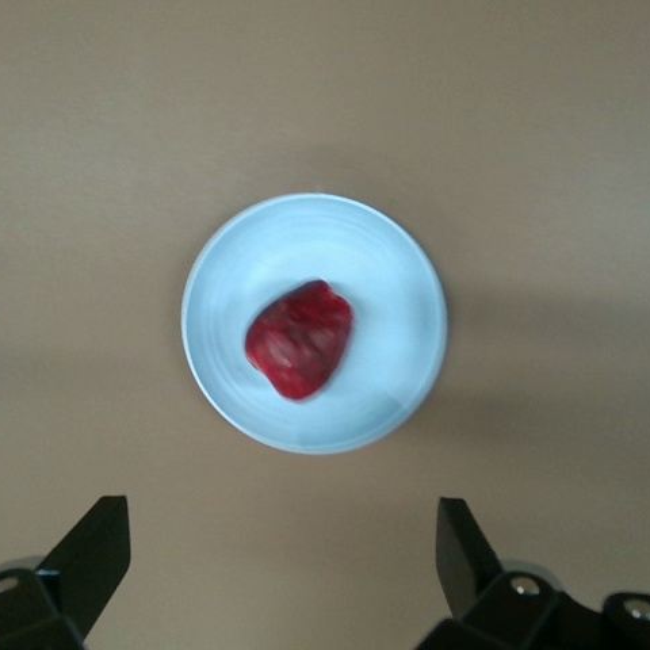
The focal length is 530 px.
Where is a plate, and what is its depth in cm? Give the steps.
Pixel: (291, 240)
Edges: (182, 323), (446, 323)
Apparent size = 446 − 182 = 264 px
Real size ≈ 20.0 cm
Depth = focal length × real size / apparent size = 530 × 20.0 / 264 = 40.2 cm
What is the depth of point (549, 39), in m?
0.378
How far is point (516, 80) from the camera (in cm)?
38.4
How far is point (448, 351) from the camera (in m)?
0.423
